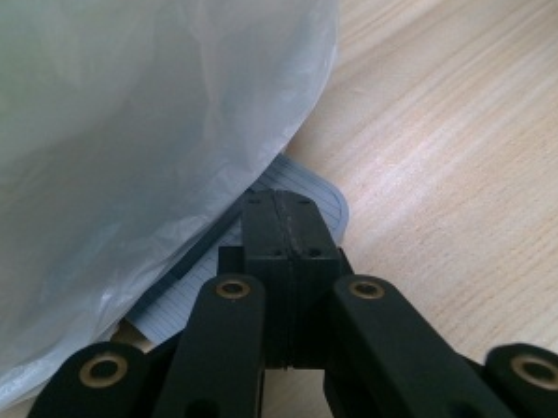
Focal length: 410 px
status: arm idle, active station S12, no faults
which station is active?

The active station is S12.

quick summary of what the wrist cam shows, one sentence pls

A black gripper is over a flat grey lined object partly covered by a translucent plastic bag on a light wood-grain surface.

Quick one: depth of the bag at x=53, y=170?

58 millimeters, roughly.

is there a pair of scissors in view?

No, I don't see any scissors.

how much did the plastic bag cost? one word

Unknown

